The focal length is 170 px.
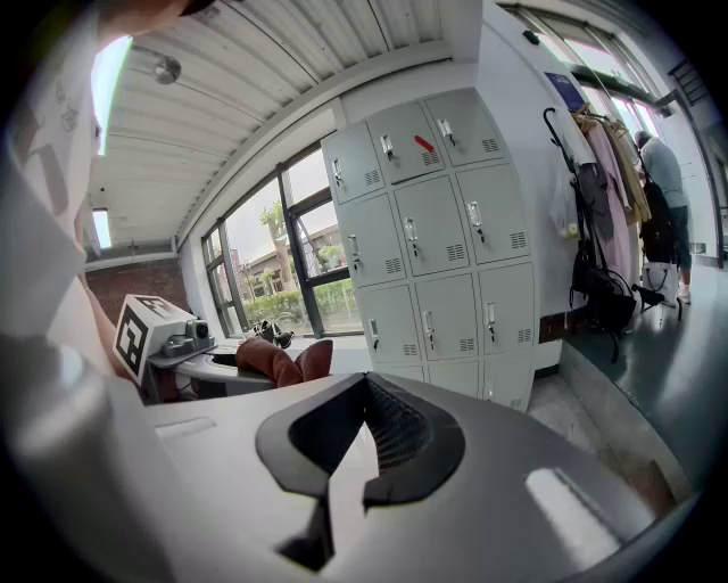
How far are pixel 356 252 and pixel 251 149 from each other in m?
2.06

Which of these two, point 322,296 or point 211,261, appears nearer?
point 322,296

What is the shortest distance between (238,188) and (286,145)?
1.08 meters

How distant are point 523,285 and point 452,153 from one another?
26.61 inches

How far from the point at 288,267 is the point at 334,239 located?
2.635 ft

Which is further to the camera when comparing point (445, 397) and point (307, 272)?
point (307, 272)

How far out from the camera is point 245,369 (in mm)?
135

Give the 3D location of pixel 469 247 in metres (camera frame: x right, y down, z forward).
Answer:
(0.454, -0.185, 0.676)

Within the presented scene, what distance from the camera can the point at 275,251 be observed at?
217.4 cm

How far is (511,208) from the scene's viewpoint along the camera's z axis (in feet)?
1.86

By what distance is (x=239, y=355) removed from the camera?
0.450 feet

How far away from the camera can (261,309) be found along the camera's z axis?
2547 mm

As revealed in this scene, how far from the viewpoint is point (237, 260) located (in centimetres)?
260.0

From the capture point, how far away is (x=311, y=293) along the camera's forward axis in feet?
6.59

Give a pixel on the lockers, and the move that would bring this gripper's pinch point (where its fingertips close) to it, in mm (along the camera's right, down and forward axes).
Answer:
[438, 239], offset (333, -278, 613)

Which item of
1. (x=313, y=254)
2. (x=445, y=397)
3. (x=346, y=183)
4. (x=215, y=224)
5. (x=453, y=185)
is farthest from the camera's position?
(x=215, y=224)

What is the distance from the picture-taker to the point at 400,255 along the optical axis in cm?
79.8

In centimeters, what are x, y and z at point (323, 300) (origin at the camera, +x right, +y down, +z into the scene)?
(-49.8, 12.1, 198.9)
